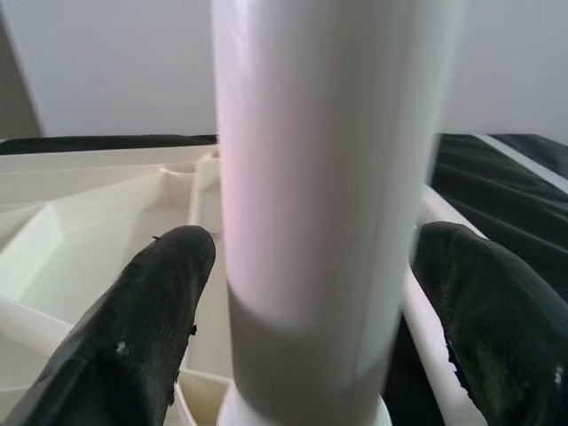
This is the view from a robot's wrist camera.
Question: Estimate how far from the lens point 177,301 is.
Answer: 0.071 m.

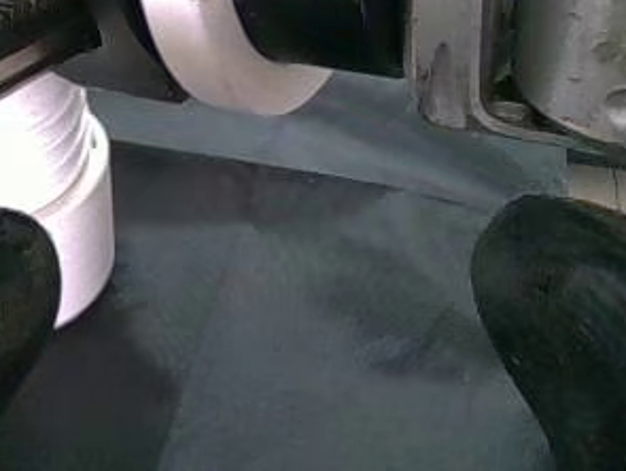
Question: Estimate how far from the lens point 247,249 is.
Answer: 0.244 m.

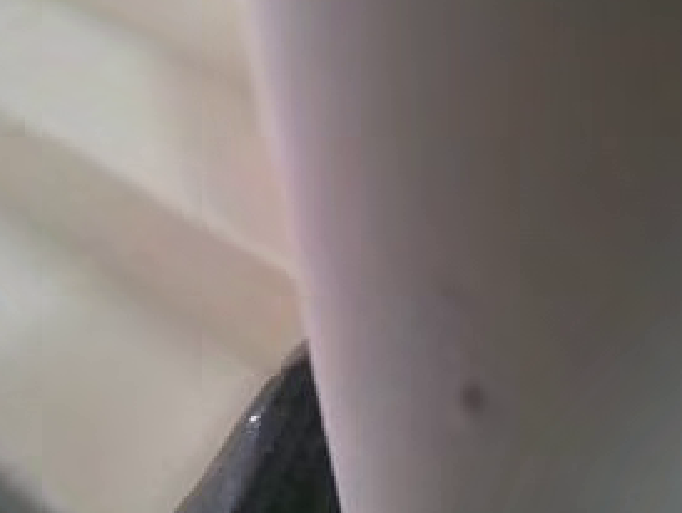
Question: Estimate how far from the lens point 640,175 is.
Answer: 0.046 m.

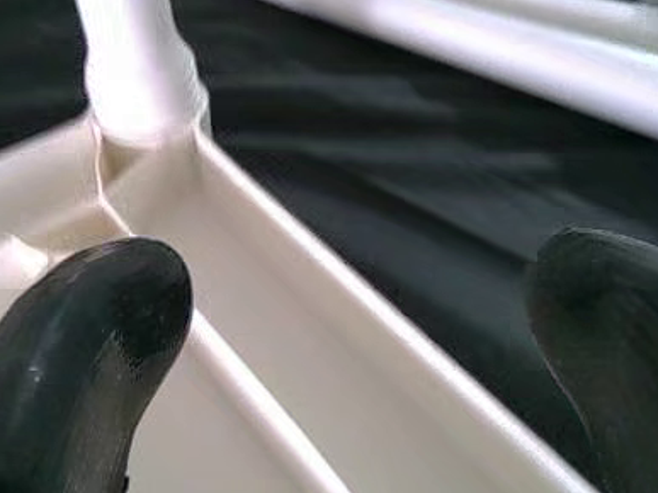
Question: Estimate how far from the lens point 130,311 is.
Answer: 0.080 m.

